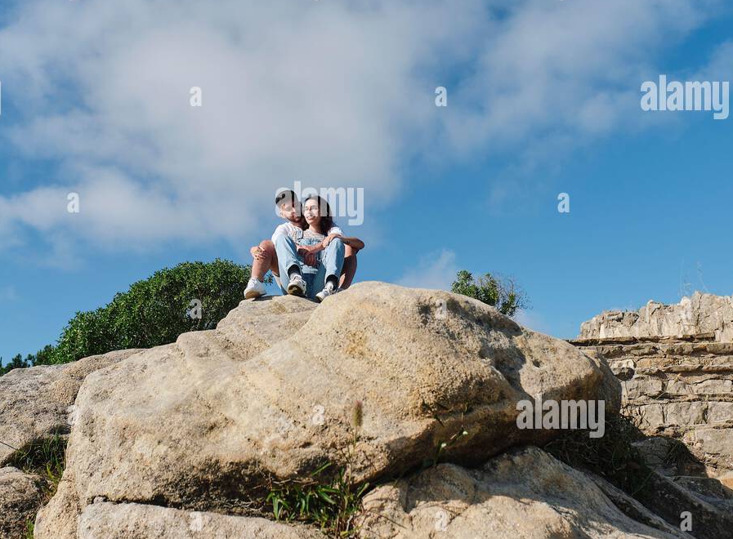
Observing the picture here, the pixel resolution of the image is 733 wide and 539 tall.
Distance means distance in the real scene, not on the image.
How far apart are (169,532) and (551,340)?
8.56ft

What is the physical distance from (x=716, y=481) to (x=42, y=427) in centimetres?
544

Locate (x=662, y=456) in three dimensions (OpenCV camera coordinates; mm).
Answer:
(2514, 1597, 6563)

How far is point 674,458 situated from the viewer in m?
6.57

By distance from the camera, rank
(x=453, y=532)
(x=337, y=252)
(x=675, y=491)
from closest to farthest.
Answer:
(x=453, y=532)
(x=675, y=491)
(x=337, y=252)

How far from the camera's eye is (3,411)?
20.5ft

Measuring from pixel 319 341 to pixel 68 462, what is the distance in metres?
1.87

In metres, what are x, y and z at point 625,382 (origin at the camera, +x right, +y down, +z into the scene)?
(3.56, 1.56, 10.54)

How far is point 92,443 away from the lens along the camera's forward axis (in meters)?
4.41

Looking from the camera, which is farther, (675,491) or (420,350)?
(675,491)

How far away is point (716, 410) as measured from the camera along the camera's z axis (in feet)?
29.7

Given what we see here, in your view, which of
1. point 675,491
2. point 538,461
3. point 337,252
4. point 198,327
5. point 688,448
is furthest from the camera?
point 198,327

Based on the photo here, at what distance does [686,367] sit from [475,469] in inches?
315

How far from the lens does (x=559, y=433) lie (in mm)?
4890

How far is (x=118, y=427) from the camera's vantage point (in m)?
4.35

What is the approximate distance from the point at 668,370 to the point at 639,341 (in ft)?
7.09

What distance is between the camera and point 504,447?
14.6ft

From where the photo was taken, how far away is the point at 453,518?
3.84 meters

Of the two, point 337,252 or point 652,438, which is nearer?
point 652,438

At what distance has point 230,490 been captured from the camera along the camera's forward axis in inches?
159

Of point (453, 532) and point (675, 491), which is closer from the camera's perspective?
point (453, 532)

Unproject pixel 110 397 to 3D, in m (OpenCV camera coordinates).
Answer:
(-1.67, 0.83, 4.76)

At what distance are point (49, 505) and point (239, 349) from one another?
5.04 ft
